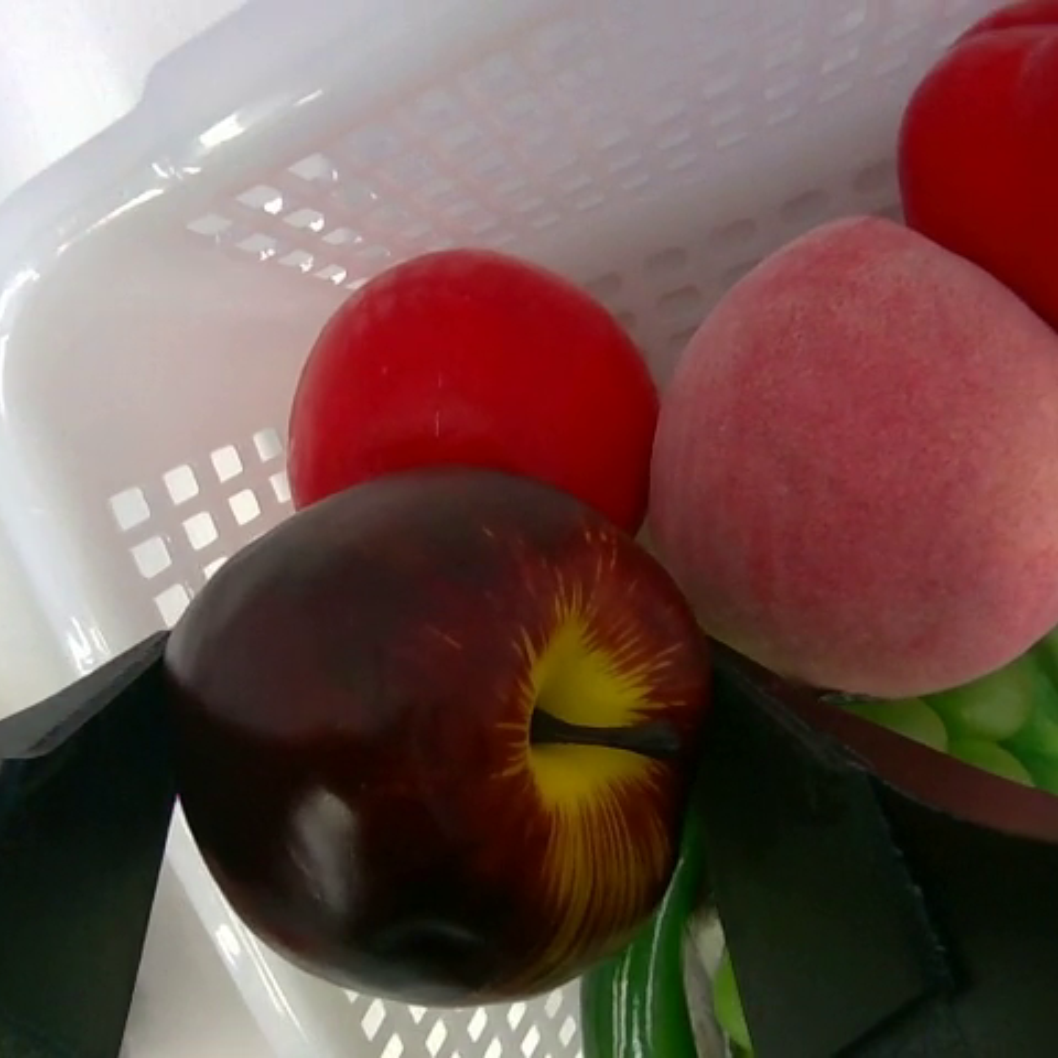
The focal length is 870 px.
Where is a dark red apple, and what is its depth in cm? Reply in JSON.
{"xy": [433, 706], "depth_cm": 10.1}
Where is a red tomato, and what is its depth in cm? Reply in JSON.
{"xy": [466, 395], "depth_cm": 15.1}
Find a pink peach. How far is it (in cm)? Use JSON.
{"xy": [884, 452], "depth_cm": 12.0}
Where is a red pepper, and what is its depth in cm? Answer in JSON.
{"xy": [1028, 133], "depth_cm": 12.6}
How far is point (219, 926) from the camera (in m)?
0.169
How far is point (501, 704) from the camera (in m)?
0.103
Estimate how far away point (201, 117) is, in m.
0.124
